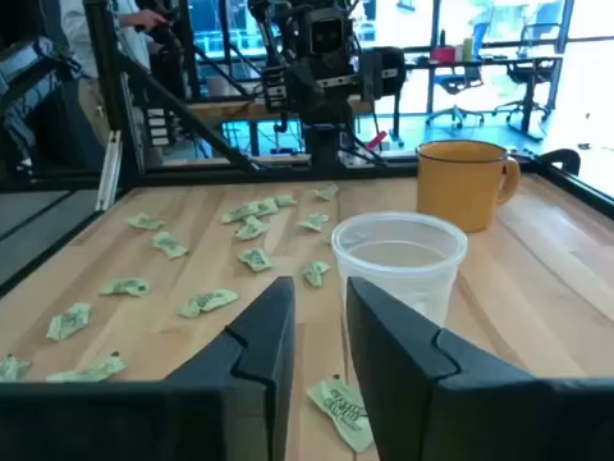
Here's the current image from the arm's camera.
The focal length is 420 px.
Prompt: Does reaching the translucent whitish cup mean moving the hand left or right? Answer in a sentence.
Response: To grasp the translucent whitish cup, the jaws have to slide right.

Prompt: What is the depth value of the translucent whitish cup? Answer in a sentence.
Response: The distance from the camera to the translucent whitish cup is 15 inches.

